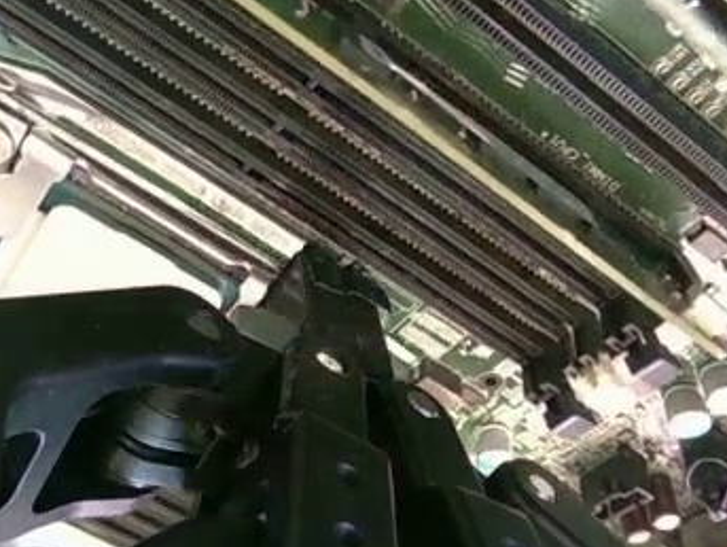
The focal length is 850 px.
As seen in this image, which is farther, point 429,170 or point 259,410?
point 429,170

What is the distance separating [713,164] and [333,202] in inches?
2.49

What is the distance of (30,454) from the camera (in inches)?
3.47

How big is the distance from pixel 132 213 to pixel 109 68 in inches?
1.16

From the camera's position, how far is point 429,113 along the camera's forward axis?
0.482ft

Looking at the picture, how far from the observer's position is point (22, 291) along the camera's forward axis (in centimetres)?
16.8

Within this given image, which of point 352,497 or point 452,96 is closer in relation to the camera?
point 352,497

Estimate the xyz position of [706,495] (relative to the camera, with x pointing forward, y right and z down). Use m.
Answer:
(0.183, 0.072, 0.047)

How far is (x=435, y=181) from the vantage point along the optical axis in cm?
15.3

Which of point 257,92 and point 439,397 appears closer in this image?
point 257,92

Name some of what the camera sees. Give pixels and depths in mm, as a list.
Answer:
- cover [13,191]: 155 mm

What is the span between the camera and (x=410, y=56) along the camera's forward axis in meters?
0.142

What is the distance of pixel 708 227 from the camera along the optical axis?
0.160 m

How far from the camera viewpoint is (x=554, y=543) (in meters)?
0.108

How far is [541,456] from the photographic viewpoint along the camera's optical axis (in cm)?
20.1

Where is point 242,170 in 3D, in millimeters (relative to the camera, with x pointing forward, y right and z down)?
(154, -22, -19)

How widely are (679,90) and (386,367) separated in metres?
0.066

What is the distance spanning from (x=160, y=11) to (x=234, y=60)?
14mm
